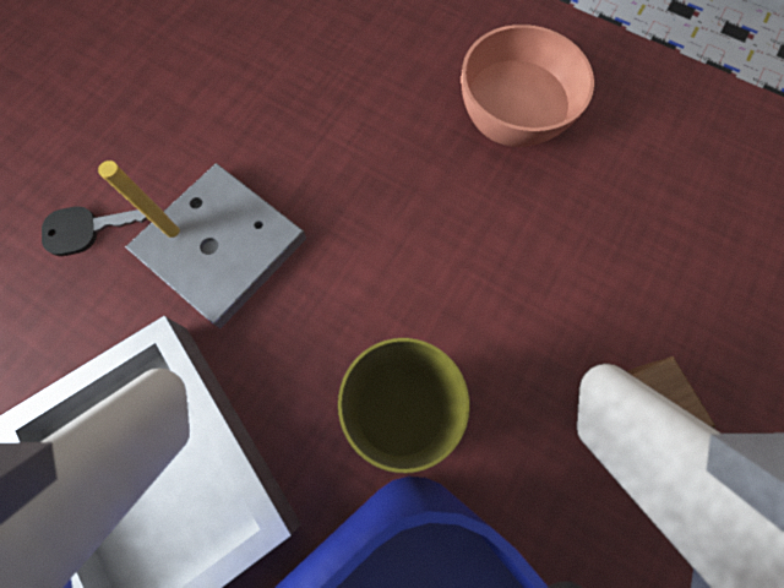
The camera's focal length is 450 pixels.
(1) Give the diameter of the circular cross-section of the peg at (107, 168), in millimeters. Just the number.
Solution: 7
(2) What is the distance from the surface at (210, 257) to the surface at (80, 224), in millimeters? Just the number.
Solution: 72
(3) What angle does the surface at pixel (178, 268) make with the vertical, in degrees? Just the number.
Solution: 90
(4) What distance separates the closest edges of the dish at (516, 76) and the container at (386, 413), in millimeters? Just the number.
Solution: 123
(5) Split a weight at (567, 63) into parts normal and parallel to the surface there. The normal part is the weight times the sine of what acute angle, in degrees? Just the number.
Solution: 14
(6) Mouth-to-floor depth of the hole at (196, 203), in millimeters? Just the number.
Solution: 6
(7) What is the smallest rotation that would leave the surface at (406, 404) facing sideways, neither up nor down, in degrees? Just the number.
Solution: 90
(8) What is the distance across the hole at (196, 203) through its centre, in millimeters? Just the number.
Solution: 6
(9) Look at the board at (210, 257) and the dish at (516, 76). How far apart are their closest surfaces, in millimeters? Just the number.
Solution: 105
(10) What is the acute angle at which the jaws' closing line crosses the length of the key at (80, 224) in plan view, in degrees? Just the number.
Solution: 13
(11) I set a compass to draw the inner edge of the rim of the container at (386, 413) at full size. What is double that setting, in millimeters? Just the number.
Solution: 41
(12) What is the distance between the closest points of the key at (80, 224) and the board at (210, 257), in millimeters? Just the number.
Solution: 9
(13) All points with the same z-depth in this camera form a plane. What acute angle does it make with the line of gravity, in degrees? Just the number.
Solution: 72
